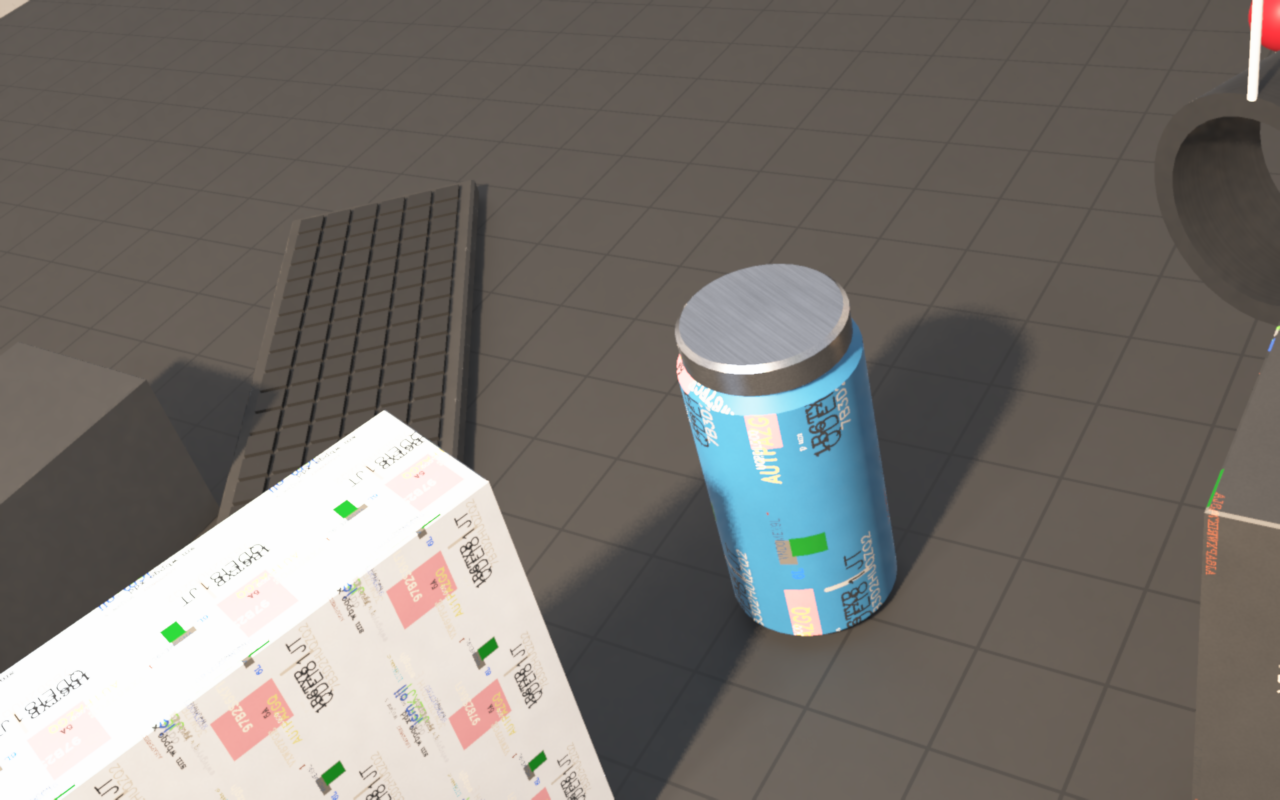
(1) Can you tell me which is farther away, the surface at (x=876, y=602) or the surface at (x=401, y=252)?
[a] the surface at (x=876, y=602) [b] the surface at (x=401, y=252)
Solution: [b] the surface at (x=401, y=252)
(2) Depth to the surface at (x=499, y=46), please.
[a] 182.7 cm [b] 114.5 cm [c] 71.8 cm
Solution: [b] 114.5 cm
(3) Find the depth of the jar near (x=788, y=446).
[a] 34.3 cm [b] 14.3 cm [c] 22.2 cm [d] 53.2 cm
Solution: [d] 53.2 cm
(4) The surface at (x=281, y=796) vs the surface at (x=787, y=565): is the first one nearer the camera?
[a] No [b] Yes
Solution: [b] Yes
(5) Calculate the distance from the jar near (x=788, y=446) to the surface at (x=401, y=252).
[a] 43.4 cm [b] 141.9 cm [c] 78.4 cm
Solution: [a] 43.4 cm
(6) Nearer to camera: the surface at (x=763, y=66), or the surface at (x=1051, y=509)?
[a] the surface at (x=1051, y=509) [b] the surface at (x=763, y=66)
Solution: [a] the surface at (x=1051, y=509)
